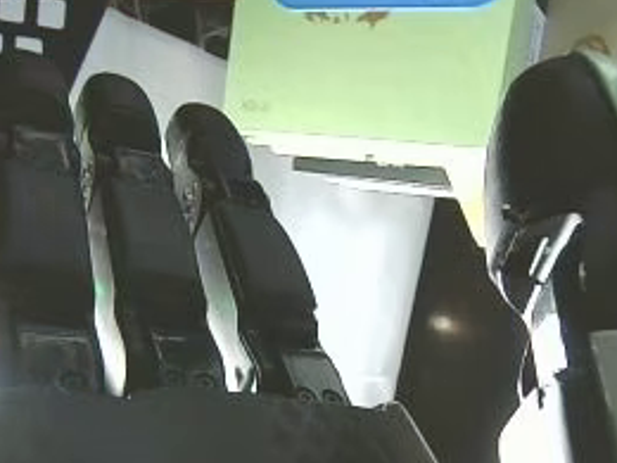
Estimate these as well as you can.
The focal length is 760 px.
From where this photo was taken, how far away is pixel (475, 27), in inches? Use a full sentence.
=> Pixel (475, 27) has a depth from the camera of 15.0 in.
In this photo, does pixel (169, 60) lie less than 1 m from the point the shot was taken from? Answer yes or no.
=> yes
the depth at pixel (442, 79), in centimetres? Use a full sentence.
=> In this image, the depth of pixel (442, 79) is roughly 38.6 cm.
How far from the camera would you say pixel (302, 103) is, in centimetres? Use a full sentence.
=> Pixel (302, 103) sits 41.3 cm from the camera.
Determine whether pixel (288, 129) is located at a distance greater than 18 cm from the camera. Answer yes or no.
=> yes
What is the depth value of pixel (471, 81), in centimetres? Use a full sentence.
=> From where the picture was taken, pixel (471, 81) is about 38.0 cm away.
